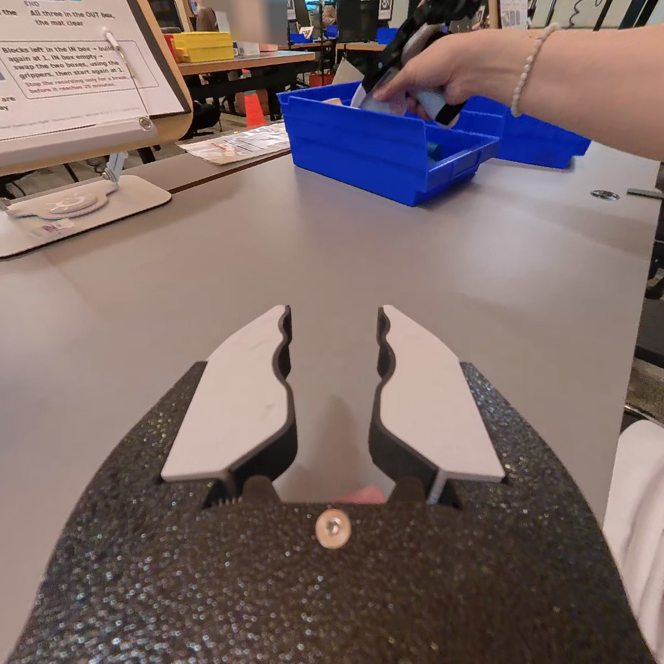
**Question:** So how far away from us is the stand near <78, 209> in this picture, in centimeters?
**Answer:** Approximately 39.7 centimeters.

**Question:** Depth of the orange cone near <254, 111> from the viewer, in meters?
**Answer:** It's about 2.935 meters away.

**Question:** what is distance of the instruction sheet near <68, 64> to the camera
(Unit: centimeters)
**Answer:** I'd estimate 29.6 centimeters.

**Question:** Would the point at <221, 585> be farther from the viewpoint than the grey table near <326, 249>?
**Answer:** No.

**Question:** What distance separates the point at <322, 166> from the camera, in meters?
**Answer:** Roughly 0.482 meters.

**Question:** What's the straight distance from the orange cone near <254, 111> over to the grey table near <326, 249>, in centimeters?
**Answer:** Looks like 346.4 centimeters.

